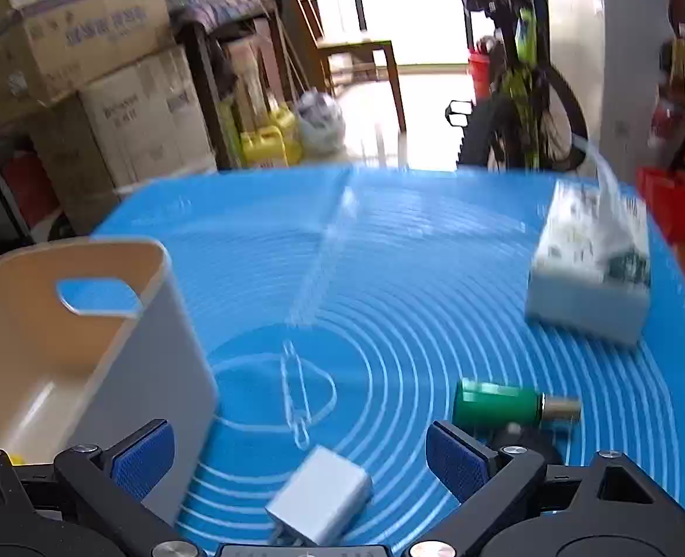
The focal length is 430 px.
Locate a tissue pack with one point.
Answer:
[589, 271]

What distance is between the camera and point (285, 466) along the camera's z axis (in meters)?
0.23

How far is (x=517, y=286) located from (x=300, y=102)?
1630 millimetres

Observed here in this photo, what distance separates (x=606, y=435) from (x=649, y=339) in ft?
0.32

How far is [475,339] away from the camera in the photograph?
0.959 ft

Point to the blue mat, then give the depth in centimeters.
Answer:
(426, 289), 34.0 centimeters

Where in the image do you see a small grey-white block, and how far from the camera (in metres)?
(318, 493), 0.196 metres

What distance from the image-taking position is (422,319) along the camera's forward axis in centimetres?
31.5

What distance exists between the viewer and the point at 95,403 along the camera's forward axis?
140mm

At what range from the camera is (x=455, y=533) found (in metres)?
0.06

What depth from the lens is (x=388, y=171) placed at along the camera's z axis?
0.52 meters

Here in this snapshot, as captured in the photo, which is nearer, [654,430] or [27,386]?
[654,430]

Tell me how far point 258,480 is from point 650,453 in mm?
240

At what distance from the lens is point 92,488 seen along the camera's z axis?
65 millimetres

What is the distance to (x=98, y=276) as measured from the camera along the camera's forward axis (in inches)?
9.83

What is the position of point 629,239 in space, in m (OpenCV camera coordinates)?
(0.190, -0.031, 0.244)

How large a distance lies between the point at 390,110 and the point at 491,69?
28.50 inches

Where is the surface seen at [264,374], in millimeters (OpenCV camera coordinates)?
(-53, 65, 292)

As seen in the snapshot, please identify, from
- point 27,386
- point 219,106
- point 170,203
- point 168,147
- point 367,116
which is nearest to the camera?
point 27,386

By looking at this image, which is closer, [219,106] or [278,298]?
[278,298]

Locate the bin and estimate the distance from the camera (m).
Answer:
[16,336], 0.273 m
